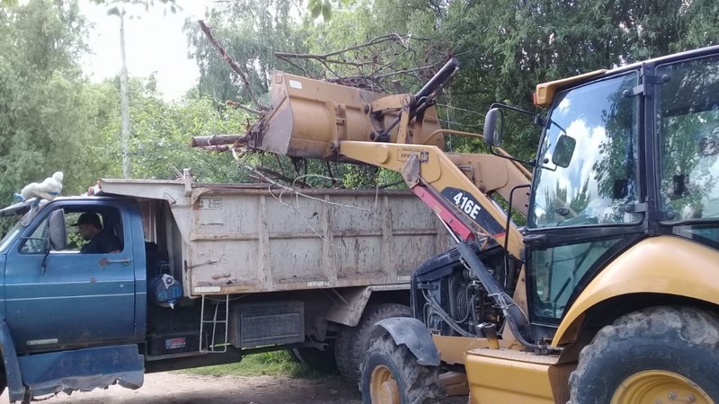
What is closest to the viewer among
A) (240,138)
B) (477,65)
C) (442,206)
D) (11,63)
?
(442,206)

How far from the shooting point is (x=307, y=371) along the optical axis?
8.96 m

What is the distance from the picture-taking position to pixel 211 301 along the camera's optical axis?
695 centimetres

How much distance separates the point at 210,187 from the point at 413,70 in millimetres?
2746

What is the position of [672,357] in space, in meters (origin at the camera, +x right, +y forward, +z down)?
(1.51, 3.31, 0.75)

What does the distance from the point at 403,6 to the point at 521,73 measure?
2.19 m

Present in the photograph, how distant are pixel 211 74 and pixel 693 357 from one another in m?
23.9

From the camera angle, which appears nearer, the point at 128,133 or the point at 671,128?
the point at 671,128

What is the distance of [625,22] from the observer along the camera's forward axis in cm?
838

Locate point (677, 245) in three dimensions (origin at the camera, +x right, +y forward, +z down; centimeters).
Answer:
(162, 351, 22)

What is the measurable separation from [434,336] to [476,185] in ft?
4.95

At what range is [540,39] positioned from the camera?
332 inches

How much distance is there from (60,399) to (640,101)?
709cm

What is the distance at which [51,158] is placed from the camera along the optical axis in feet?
59.0

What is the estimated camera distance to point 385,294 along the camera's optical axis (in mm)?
7688

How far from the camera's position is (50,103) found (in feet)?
57.3

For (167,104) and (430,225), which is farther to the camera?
(167,104)

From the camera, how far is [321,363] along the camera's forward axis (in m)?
8.73

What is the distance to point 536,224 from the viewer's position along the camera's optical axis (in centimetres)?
455

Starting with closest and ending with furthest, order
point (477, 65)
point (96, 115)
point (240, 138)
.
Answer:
point (240, 138) < point (477, 65) < point (96, 115)

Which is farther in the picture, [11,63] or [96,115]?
[96,115]

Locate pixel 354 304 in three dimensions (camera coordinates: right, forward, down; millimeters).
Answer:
(-53, 7359, 1102)

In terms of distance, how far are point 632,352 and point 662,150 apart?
3.67 feet
